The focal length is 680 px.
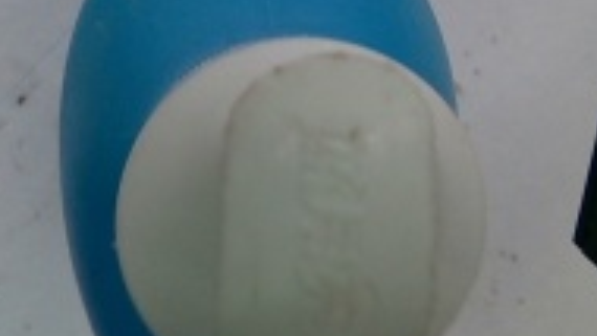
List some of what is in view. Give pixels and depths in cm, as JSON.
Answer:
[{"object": "white cap", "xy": [296, 221], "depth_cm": 5.0}]

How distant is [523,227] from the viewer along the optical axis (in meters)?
0.28

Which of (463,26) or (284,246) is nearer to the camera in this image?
(284,246)

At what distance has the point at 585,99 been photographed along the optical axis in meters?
0.27

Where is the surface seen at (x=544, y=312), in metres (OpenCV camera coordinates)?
(0.092, 0.054, 0.283)

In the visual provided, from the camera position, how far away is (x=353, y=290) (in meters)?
0.05

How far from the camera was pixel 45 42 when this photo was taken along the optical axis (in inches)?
9.04

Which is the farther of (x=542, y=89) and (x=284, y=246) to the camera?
(x=542, y=89)

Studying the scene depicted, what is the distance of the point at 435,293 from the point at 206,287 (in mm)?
17

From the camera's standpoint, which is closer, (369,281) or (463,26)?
(369,281)

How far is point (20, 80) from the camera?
231 mm

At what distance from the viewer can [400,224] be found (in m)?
0.05

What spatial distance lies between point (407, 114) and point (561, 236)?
9.72 inches

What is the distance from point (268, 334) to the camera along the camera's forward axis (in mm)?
53

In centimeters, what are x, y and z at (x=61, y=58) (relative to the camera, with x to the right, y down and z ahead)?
(-8.4, -3.9, 23.2)

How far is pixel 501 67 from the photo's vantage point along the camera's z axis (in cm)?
26.1
